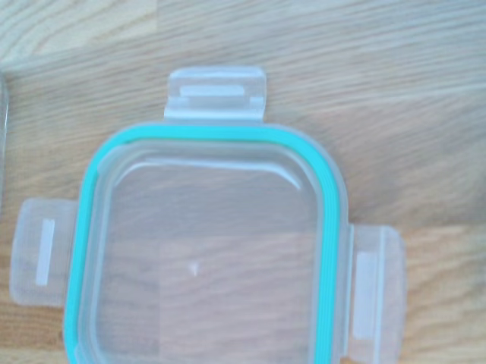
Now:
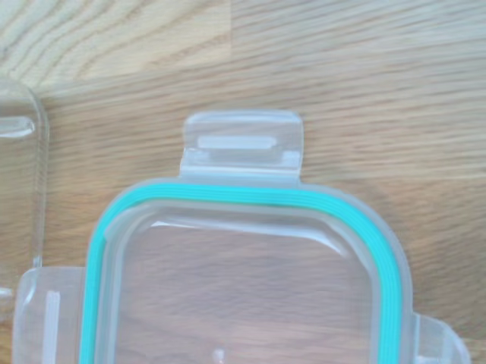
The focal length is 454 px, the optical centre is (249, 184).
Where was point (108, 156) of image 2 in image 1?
[58, 116]
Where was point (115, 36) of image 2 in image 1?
[64, 18]
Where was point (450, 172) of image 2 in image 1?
[319, 107]
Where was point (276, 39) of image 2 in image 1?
[192, 15]
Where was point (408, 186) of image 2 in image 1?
[291, 121]
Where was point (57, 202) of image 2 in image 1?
[14, 158]
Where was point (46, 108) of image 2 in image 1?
[7, 81]
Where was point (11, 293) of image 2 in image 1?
out of view
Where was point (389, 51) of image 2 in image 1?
[275, 19]
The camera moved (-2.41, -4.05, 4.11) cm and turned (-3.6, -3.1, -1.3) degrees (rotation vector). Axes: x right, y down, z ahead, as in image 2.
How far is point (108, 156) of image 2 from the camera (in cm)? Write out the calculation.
Same point in image 1: (58, 116)
Lens distortion: small
With the camera's turn undone = (58, 116) rotated by (3.6, 3.1, 1.3) degrees = (86, 84)
Shift in y = 84 − 156 = -72 px
Pixels from centre = 84 − 184 = -100 px
Depth = (focal length × move down − pixels from centre × move ahead) / shift = (454 × (-4.05) − (-100) × 4.11) / (-72) = (-1838.7 − (-411)) / (-72) = -1427.7 / (-72) = 19.8 cm
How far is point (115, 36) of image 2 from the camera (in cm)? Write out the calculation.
Same point in image 1: (64, 18)
Lens distortion: small
With the camera's turn undone = (64, 18) rotated by (3.6, 3.1, 1.3) degrees = (92, -15)
Shift in y = -15 − 36 = -51 px
Pixels from centre = -15 − 184 = -199 px
Depth = (focal length × move down − pixels from centre × move ahead) / shift = (454 × (-4.05) − (-199) × 4.11) / (-51) = (-1838.7 − (-817.89)) / (-51) = -1020.81 / (-51) = 20.0 cm
